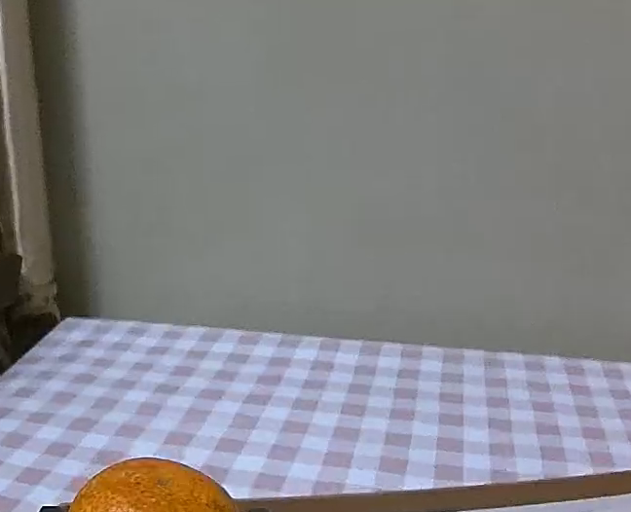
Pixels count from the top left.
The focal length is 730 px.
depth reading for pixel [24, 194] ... 22.2 inches
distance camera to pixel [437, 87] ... 21.1 inches
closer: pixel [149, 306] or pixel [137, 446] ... Pixel [137, 446]
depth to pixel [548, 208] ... 21.3 inches
